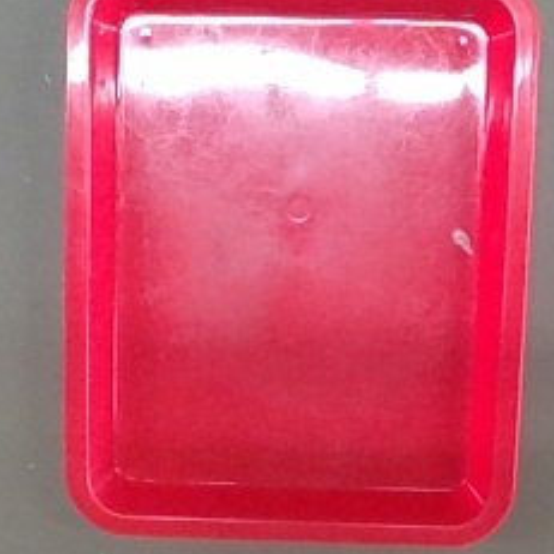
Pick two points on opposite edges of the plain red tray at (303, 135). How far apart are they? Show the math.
True span ~ 26.3 cm
Edge pixels: (67, 245), (525, 258)
Span in pixels = sqrt((525 - 67)**2 + (258 - 245)**2) = 458 px
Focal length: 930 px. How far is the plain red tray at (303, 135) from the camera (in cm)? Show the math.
Depth = focal length * true span / span in pixels = 930 * 26.3 / 458 = 53.4 cm
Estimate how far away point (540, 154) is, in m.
0.56
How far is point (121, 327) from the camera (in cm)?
56.6
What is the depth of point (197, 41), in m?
0.55
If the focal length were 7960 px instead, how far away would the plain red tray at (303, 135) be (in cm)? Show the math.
Depth = focal length * true span / span in pixels = 7960 * 26.3 / 458 = 457.1 cm
